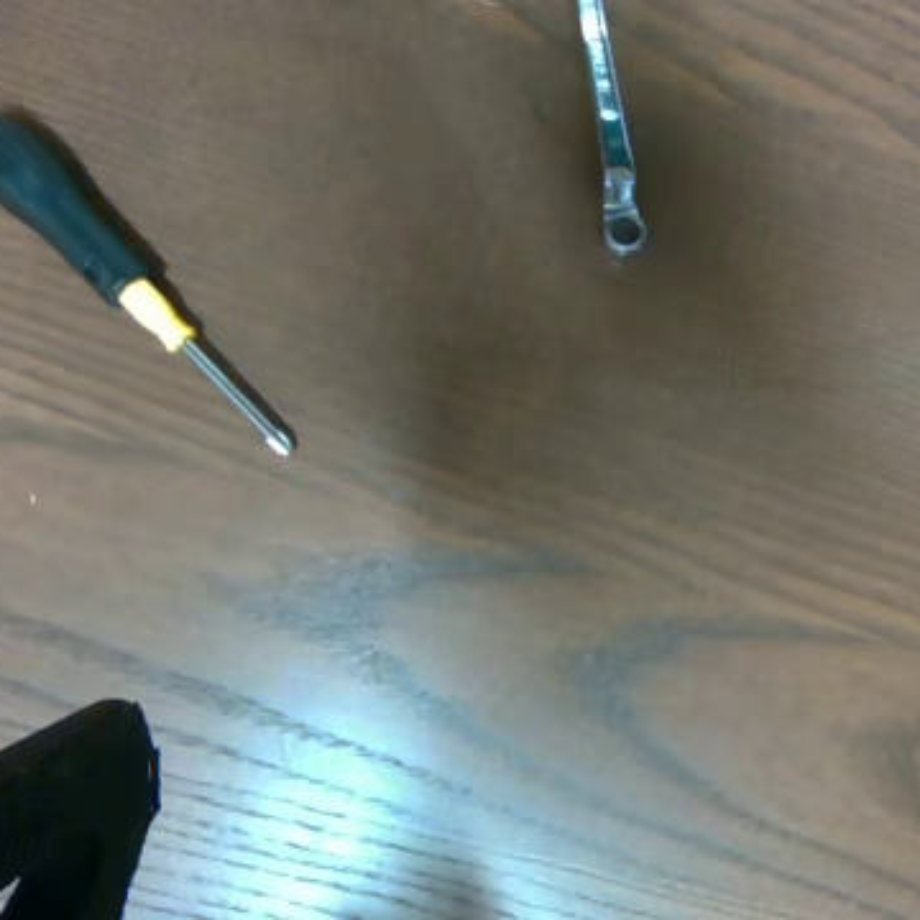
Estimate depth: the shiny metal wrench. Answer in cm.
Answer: 29.7 centimeters
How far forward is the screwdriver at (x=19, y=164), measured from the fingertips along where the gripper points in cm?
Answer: 20.6 centimeters
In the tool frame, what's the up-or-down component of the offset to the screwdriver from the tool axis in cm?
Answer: 4.1 centimeters up
